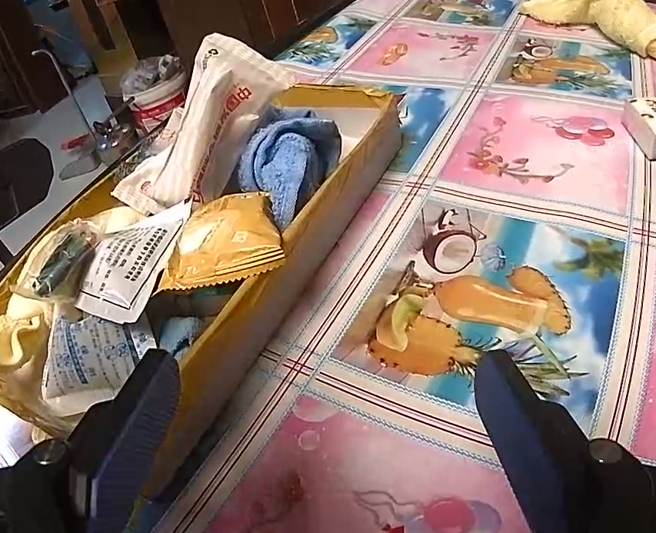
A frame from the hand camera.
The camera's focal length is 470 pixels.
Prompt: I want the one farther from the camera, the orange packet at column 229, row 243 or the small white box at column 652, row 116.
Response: the small white box

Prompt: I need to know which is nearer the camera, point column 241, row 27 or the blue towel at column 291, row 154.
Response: the blue towel at column 291, row 154

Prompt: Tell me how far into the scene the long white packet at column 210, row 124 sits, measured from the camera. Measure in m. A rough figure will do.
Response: 0.27 metres

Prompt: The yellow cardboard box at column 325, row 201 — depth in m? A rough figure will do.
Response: 0.25 metres

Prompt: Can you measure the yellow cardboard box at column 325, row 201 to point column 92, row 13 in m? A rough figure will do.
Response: 2.30 metres

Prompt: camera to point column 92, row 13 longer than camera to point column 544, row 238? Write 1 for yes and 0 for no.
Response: 1

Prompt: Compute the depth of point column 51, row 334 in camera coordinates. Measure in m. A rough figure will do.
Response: 0.22 metres

